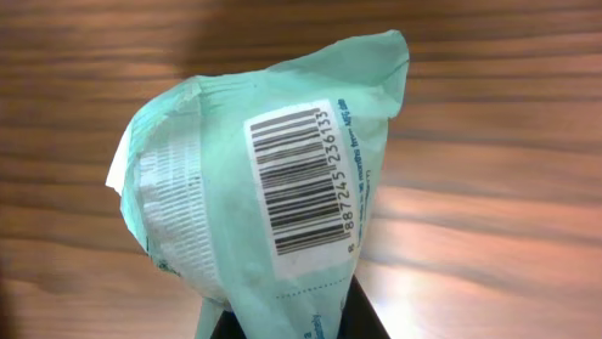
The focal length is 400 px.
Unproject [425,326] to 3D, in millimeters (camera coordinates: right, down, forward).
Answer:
(46, 58, 149)

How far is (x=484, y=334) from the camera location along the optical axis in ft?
0.484

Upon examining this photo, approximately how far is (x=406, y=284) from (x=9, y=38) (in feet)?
0.566

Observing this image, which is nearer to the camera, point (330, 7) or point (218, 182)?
point (218, 182)

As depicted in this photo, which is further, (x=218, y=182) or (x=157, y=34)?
(x=157, y=34)

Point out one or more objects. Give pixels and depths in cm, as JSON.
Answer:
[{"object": "mint-green packet", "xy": [266, 214], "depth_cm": 6.9}, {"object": "barcode", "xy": [301, 184], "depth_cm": 6.9}]

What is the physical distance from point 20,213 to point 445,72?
170mm

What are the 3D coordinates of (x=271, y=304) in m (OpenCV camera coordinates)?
(-0.005, 0.023, 0.068)

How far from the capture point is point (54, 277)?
0.520 feet

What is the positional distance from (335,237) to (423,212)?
0.262 ft

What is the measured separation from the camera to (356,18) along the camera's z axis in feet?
0.423

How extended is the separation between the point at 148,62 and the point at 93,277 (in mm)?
90

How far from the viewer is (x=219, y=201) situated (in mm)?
70

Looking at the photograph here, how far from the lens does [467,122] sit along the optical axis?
0.133 metres

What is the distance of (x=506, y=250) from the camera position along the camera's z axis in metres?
0.140

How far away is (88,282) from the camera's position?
15.8 centimetres

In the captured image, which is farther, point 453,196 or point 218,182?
point 453,196

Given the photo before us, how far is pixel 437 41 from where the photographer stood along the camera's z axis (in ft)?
0.422
